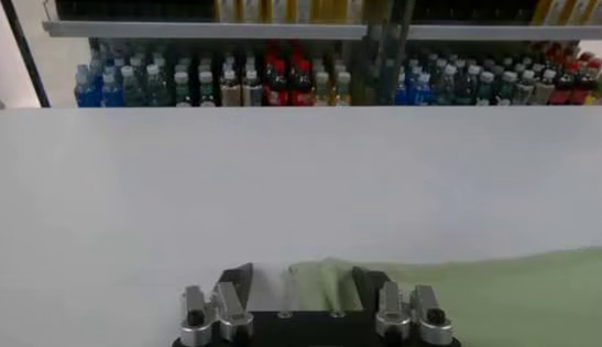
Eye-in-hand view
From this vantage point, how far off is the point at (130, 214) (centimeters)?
roughly 27 cm

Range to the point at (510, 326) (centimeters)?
roughly 21 cm

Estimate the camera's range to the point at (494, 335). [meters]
roughly 0.21 m

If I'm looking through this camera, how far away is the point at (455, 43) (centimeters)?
roughly 137 cm

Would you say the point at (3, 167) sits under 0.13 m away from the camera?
no

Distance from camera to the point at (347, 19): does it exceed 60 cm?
yes

